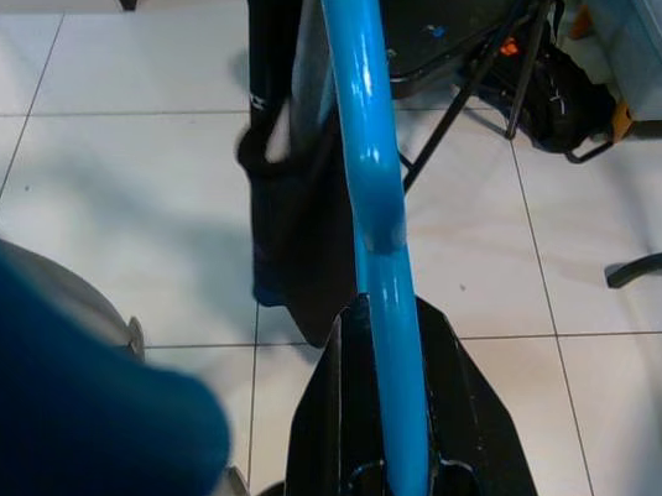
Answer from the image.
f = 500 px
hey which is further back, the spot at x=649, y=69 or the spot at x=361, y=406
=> the spot at x=649, y=69
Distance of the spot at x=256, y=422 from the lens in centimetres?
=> 84.7cm
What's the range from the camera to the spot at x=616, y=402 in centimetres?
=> 84.7cm
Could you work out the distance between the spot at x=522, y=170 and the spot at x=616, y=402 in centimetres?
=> 48.9cm
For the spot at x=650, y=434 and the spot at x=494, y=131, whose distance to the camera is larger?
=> the spot at x=494, y=131
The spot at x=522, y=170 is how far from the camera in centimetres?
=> 105.6cm
